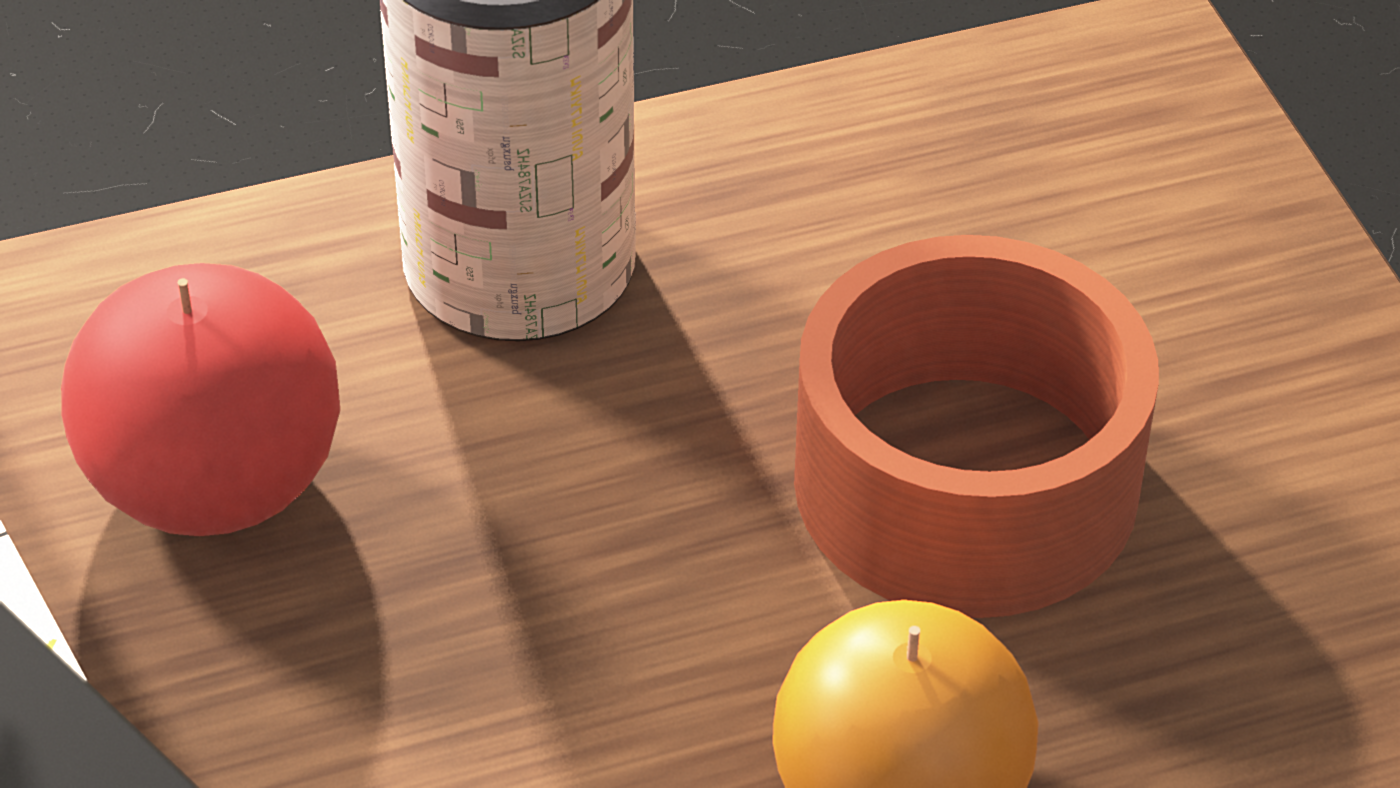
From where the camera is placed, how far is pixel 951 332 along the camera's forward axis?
0.858 metres

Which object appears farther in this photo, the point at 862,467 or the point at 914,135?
the point at 914,135

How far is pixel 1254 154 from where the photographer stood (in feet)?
3.068

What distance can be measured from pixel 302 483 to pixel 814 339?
13.7 centimetres

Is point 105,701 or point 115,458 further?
point 115,458

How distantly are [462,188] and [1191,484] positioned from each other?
210 millimetres

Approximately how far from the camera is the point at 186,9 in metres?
2.030

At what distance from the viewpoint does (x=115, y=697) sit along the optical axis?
2.612ft

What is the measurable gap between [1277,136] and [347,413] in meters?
0.291

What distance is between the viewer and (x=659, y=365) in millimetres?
875

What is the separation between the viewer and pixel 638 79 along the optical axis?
1.987 metres

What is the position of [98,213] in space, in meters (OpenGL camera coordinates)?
(-0.362, 0.109, -1.902)

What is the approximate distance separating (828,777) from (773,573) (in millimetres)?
104

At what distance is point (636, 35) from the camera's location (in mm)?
2016

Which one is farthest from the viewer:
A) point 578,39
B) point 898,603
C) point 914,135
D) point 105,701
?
point 914,135

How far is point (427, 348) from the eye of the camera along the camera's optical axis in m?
0.879

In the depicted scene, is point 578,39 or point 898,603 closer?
point 898,603

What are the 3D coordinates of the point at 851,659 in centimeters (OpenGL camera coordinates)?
(3.5, -6.2, -73.5)

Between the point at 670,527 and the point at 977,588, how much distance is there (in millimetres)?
85

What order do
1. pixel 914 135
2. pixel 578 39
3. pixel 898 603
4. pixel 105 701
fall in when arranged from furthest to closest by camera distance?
pixel 914 135 > pixel 578 39 > pixel 898 603 > pixel 105 701

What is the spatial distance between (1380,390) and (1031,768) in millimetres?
188

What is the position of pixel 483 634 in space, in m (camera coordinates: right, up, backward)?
(-0.056, -0.062, -0.811)

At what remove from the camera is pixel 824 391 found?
804mm
